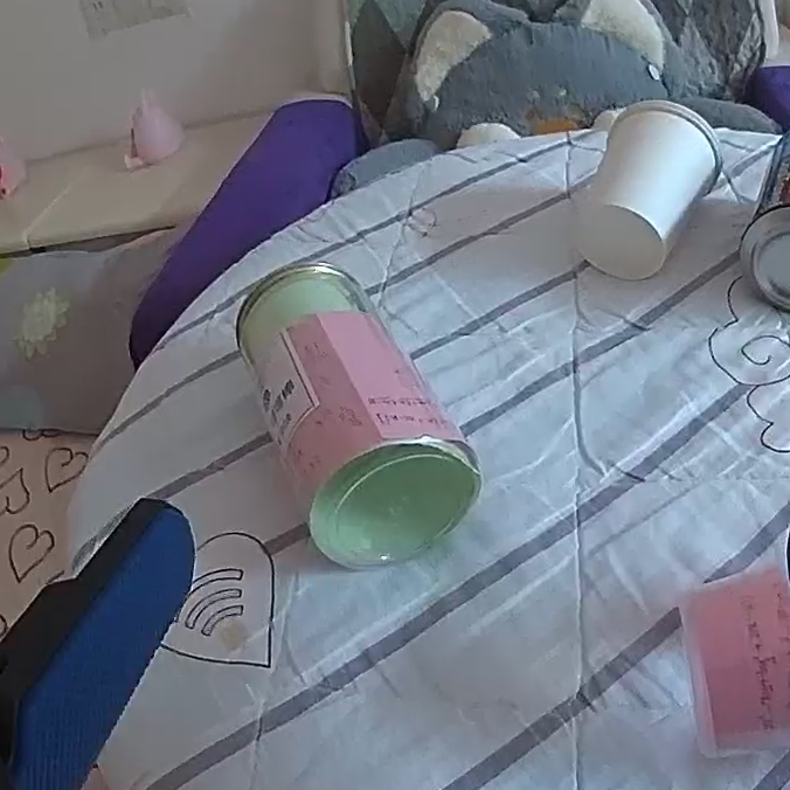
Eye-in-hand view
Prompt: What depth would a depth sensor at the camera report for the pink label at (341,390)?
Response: about 0.259 metres

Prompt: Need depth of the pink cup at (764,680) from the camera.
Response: about 0.165 metres

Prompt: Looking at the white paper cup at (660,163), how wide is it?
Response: about 0.056 metres

